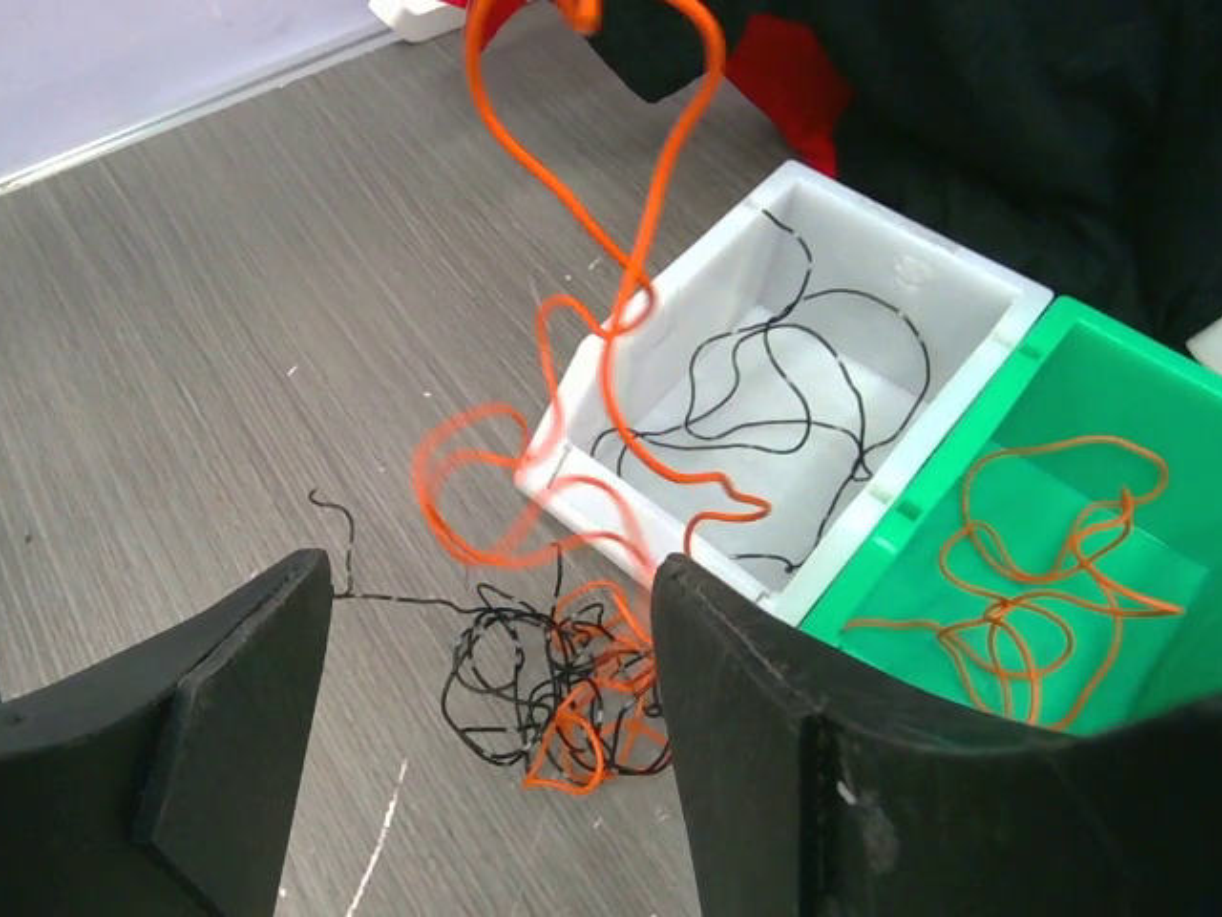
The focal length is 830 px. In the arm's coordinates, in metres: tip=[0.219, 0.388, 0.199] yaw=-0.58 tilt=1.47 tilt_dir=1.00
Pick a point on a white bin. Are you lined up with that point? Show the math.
White bin: pixel (806, 239)
Going straight down, the gripper lands at: (507, 802)
Gap right in the image ~ 0.134 m
Gap up in the image ~ 0.218 m
Image right, in the arm's axes = (cos(yaw), sin(yaw)) = (cos(-0.58), sin(-0.58)) = (0.836, -0.548)
Image up, in the arm's axes = (-sin(yaw), cos(yaw)) = (0.548, 0.836)
Move = gap right * image right + gap up * image up = 0.134 * (0.836, -0.548) + 0.218 * (0.548, 0.836) = (0.231, 0.109) m
New position = tip + move = (0.219, 0.388) + (0.231, 0.109) = (0.450, 0.497) m
Distance to move = sqrt(0.231**2 + 0.109**2) = 0.255 m
Lined up (within 0.02 m)? 0.255 >= 0.02, so no
